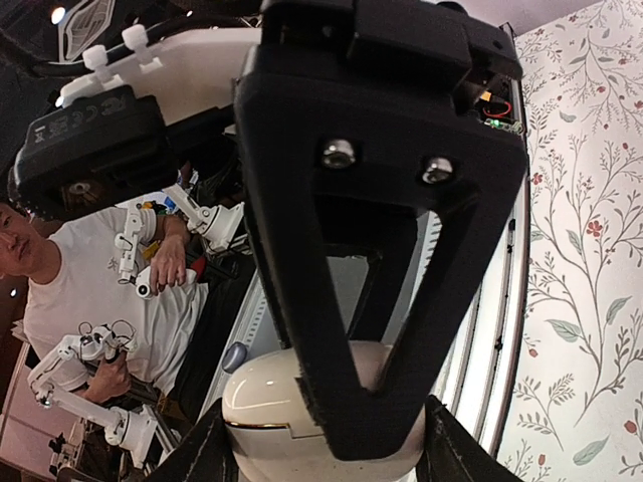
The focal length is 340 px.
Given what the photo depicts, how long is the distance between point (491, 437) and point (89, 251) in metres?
0.916

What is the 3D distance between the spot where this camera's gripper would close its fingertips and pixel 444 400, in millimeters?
228

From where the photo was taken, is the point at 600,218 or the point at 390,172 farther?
the point at 600,218

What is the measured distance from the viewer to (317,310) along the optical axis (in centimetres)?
6.5

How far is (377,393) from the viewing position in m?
0.069

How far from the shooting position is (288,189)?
0.061m

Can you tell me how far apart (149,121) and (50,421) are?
13.547 feet

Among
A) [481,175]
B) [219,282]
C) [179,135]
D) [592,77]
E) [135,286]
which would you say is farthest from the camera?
[219,282]

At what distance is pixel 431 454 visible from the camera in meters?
0.084

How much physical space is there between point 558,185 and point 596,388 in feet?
0.647

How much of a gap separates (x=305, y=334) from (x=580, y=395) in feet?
0.803

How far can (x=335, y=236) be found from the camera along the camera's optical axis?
0.109m

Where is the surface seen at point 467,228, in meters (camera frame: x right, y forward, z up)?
(0.031, 0.068, 0.002)

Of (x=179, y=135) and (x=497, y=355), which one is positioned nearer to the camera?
(x=179, y=135)

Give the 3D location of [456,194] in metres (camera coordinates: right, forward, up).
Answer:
(0.029, 0.071, 0.010)

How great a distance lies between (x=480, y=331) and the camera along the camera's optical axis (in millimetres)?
281

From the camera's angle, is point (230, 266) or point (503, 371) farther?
point (230, 266)

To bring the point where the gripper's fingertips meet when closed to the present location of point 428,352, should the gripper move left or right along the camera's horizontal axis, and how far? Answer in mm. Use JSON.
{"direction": "right", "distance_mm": 22}

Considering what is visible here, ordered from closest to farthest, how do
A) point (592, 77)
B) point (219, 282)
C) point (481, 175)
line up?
point (481, 175), point (592, 77), point (219, 282)

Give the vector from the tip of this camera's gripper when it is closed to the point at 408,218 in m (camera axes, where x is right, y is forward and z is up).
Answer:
(0.028, 0.021, 0.059)

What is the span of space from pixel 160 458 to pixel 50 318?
18.43 inches

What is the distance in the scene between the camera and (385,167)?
0.211ft

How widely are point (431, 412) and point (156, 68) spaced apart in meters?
0.122

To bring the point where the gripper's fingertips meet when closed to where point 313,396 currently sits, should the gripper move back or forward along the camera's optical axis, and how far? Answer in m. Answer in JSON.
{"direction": "back", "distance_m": 0.028}

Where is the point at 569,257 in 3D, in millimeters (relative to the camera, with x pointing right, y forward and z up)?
(214, 244, -16)

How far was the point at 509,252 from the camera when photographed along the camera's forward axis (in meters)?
0.299

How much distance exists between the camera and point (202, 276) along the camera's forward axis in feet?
3.478
